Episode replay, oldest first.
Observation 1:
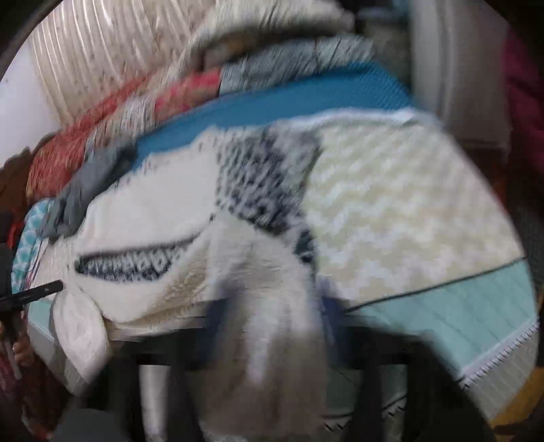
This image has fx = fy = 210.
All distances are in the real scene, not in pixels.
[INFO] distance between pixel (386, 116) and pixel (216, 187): 12.5 inches
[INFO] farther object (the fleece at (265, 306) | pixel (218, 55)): pixel (218, 55)
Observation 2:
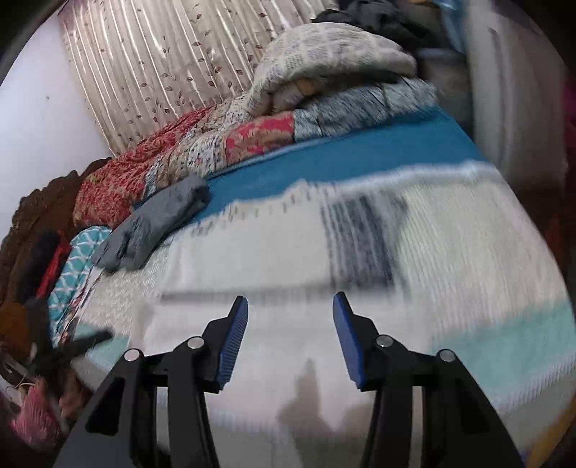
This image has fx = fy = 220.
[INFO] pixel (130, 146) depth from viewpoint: 50.0 inches
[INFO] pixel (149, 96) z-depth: 39.7 inches
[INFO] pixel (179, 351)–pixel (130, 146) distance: 73.7 inches
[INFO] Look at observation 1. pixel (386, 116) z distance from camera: 11.7 inches
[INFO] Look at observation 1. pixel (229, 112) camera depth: 18.4 inches
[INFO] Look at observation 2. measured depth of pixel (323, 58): 18.8 inches
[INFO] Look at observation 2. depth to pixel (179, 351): 2.7 inches
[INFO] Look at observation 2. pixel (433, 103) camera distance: 18.1 inches
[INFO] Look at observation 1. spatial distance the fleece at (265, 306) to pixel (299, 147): 7.2 inches
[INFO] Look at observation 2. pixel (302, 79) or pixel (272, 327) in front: pixel (272, 327)
